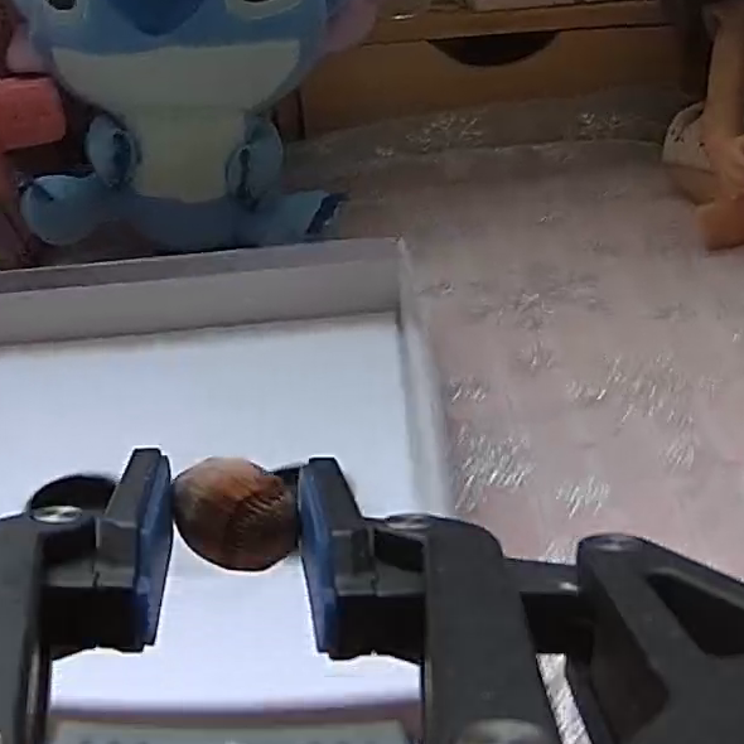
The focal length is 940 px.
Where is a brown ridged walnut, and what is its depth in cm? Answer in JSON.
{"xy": [235, 513], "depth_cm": 12.5}
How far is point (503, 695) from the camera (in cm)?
6.2
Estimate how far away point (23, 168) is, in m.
0.51
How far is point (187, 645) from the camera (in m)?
0.24
